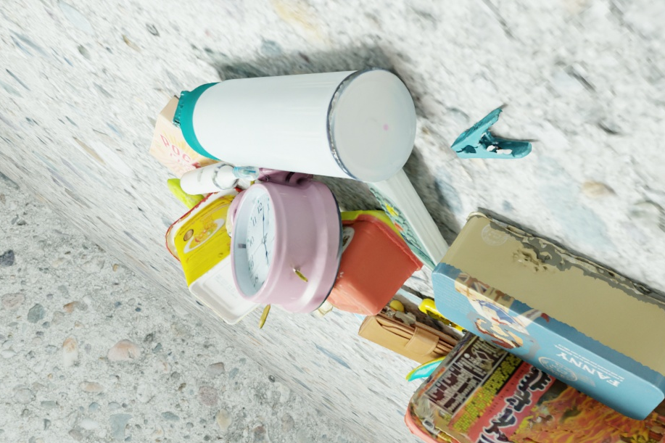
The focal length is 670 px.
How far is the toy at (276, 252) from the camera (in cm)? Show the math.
Opposite edges: (286, 185), (286, 311)
Real size across the line of sight ≈ 13.1 cm
Size in the image = 311 - 185 = 126 px
Distance = focal length · real size / size in the image = 670 · 13.1 / 126 = 69.7 cm
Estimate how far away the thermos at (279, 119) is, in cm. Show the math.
Opposite edges: (173, 122), (415, 122)
Real size across the line of sight ≈ 17.3 cm
Size in the image = 415 - 173 = 242 px
Distance = focal length · real size / size in the image = 670 · 17.3 / 242 = 47.9 cm
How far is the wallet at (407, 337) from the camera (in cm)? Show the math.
Opposite edges: (365, 318), (446, 355)
Real size across the line of sight ≈ 10.6 cm
Size in the image = √((446 - 365)² + (355 - 318)²) = 89 px
Distance = focal length · real size / size in the image = 670 · 10.6 / 89 = 79.8 cm
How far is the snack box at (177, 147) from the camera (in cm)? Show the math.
Opposite edges: (170, 98), (210, 164)
Real size across the line of sight ≈ 8.4 cm
Size in the image = √((210 - 170)² + (164 - 98)²) = 77 px
Distance = focal length · real size / size in the image = 670 · 8.4 / 77 = 73.1 cm
